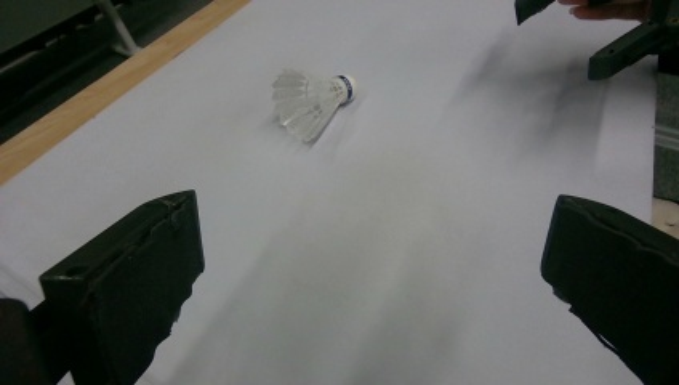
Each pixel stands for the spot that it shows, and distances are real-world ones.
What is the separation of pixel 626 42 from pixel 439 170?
0.148 meters

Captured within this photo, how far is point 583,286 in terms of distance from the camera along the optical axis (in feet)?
0.249

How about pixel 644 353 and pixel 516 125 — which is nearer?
pixel 644 353

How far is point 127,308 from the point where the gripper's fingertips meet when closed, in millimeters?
71

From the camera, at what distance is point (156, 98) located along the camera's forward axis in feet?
1.217

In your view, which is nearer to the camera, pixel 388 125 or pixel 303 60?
pixel 388 125

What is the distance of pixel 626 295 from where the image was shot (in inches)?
2.62

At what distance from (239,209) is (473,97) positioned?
0.245 m

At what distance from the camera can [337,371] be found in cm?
20.3

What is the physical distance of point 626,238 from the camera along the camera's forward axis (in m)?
0.066

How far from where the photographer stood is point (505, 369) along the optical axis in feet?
0.648

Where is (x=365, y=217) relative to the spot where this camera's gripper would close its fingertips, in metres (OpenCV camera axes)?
(0.010, 0.011, 0.152)

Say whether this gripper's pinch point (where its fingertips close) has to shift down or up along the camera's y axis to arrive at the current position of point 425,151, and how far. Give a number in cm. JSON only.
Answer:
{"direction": "up", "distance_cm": 4.3}

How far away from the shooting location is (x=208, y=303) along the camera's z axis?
0.232 meters

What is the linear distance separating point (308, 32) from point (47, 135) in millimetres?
315

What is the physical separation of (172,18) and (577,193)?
229.4 centimetres

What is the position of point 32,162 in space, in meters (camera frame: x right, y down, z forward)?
(-0.290, -0.028, 0.326)

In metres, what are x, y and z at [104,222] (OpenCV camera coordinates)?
(-0.189, 0.024, 0.278)

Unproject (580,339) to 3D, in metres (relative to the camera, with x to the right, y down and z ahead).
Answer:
(0.143, 0.087, 0.205)

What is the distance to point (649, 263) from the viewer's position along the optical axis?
6.2 cm

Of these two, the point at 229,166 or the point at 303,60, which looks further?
the point at 303,60

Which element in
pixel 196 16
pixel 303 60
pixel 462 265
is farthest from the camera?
pixel 196 16

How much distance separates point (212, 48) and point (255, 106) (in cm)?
13.3

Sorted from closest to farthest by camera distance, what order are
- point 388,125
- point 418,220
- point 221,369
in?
point 221,369 → point 418,220 → point 388,125

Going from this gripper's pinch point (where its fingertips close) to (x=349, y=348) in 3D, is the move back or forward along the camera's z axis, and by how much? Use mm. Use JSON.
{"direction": "forward", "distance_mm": 96}

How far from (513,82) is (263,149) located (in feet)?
0.845

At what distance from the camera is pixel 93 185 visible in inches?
11.94
